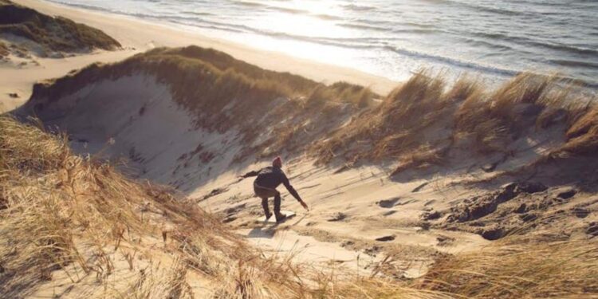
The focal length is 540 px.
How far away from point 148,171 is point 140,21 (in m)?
27.1

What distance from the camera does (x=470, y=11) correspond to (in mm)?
30438

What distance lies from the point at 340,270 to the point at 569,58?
58.8ft

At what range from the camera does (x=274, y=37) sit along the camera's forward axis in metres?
30.8

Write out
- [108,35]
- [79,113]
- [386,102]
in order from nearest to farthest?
1. [386,102]
2. [79,113]
3. [108,35]

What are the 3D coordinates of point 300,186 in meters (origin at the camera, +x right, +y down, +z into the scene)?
(0.02, 0.65, 9.58)

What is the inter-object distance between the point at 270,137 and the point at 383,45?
14332mm

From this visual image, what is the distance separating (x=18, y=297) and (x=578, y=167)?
629cm

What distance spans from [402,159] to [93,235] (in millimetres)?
5479

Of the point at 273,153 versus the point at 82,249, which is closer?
the point at 82,249

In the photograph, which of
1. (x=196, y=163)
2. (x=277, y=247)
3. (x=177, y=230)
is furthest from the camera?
(x=196, y=163)

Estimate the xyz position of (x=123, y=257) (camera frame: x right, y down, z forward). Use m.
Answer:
(-1.35, 0.82, 4.12)

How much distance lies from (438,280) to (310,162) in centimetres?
684

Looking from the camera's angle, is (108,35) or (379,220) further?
(108,35)

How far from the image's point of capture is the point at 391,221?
691 cm

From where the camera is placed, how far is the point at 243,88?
1525 centimetres

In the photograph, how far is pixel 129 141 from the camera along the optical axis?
16406mm

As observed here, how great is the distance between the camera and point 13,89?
77.2ft

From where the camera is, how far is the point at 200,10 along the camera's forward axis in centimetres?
4097

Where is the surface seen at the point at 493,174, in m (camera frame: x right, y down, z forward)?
(2.65, 0.34, 7.36)

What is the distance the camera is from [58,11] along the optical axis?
41.2 metres

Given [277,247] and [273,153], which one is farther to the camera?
[273,153]

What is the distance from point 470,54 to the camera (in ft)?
70.8
